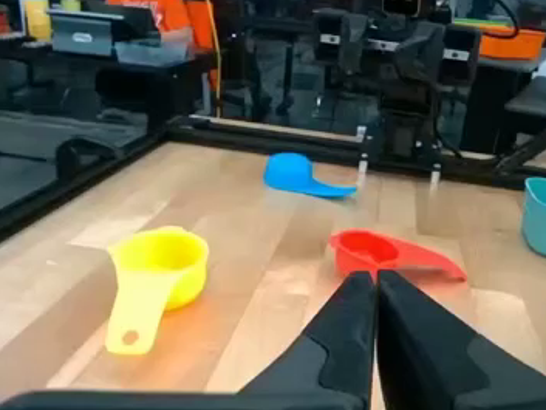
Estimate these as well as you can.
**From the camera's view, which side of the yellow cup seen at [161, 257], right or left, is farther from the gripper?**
left

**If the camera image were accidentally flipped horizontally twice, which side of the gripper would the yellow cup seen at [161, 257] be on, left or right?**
left

